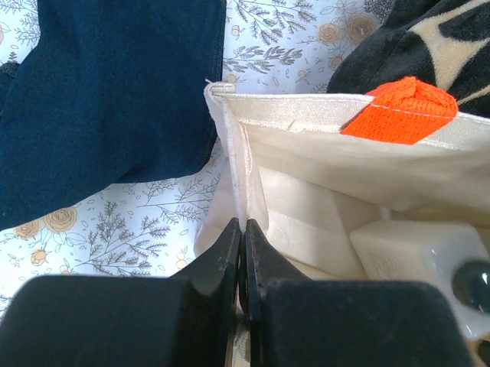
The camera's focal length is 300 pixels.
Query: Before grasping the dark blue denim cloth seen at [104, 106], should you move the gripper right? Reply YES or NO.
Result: NO
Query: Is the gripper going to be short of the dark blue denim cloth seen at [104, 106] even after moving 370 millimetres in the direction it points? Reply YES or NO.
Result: NO
